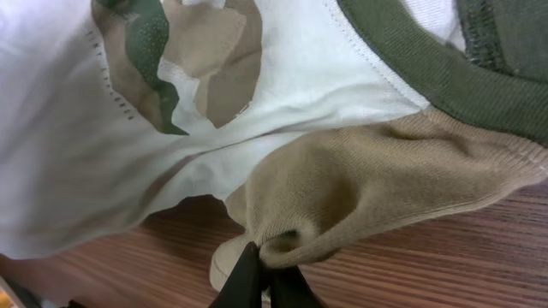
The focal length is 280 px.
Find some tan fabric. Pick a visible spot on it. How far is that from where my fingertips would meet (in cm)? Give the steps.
Where the fingertips would meet: at (270, 255), depth ≈ 9.5 cm
Tan fabric: at (354, 182), depth ≈ 11.0 cm
Ahead = object depth - fingertip depth = 11.0 - 9.5 = 1.5 cm
Right of the fingertips ≈ 3.3 cm
Down from the fingertips ≈ -2.3 cm
Straight-line distance = √(ahead² + right² + down²) = √(1.5² + 3.3² + (-2.3)²) = 4.3 cm
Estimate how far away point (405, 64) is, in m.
0.097
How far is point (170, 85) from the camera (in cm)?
14.8
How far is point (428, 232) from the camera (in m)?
0.123
